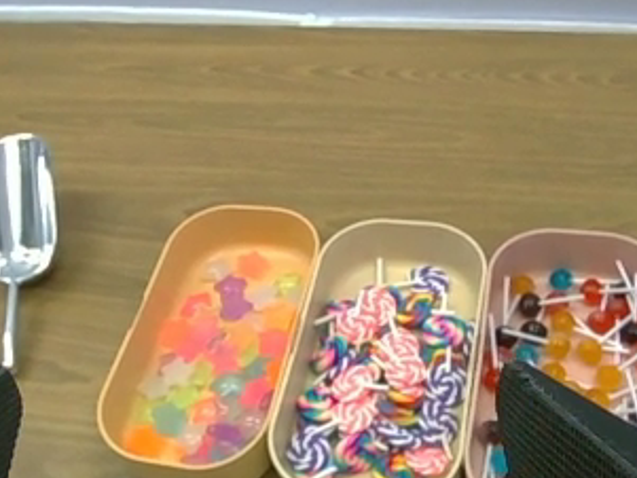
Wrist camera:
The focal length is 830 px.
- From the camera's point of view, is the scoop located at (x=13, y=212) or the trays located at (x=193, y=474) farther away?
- The scoop
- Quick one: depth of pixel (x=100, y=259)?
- 59.8 cm
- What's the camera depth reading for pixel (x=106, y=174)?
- 66.1 cm
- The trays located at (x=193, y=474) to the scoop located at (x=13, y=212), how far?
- 24.8 cm
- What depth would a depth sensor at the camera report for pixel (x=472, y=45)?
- 70.7 cm
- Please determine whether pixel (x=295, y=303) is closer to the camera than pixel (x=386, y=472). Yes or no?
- No
